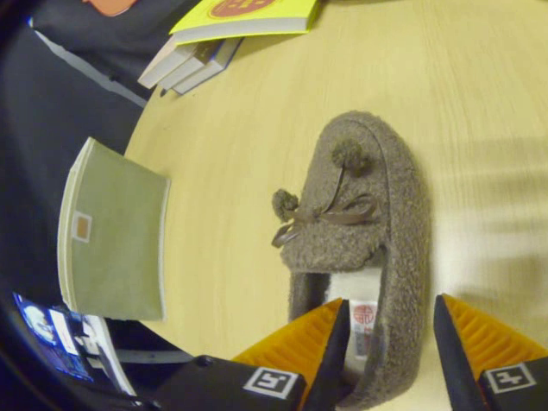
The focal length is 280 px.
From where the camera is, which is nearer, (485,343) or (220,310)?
(485,343)

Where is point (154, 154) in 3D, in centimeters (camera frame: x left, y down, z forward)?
(28.9, -12.4, 60.5)

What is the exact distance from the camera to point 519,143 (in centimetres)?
14.8

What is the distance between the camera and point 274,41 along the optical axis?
43.1cm

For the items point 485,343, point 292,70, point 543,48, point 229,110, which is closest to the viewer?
point 485,343

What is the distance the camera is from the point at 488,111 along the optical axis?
17.1 cm

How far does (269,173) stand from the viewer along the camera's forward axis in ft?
1.031

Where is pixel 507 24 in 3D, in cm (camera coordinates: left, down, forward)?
(-22.8, -24.1, 16.9)

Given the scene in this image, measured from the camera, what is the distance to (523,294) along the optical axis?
0.406ft

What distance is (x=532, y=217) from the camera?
0.131 m

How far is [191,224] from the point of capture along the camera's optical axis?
40.3 centimetres

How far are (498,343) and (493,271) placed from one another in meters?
0.098

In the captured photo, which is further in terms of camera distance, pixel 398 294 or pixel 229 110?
pixel 229 110

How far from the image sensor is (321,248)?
170 mm

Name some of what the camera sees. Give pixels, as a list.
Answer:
- flat green fabric storage box (115, 237)

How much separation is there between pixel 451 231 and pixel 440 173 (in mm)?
54

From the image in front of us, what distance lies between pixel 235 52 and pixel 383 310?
1.941ft

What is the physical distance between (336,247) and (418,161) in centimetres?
11.1
